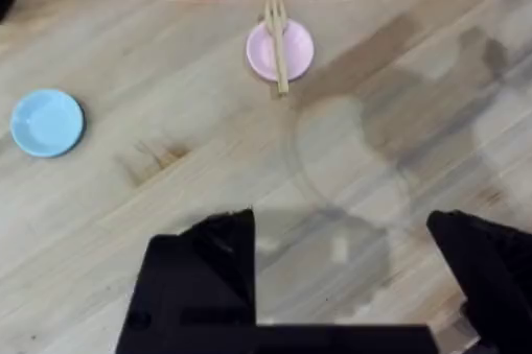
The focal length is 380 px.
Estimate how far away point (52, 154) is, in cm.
42.2
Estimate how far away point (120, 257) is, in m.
0.420
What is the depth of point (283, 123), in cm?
44.6
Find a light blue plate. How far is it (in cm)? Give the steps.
Location: (48, 119)
Endpoints: (12, 123), (84, 123)
Size in pixels = 84 - 12 = 72 px
Physical size ≈ 8.1 cm
Depth = focal length · physical size / size in pixels = 380 · 8.1 / 72 = 42.8 cm
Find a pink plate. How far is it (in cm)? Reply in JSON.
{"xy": [299, 46], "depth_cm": 45.3}
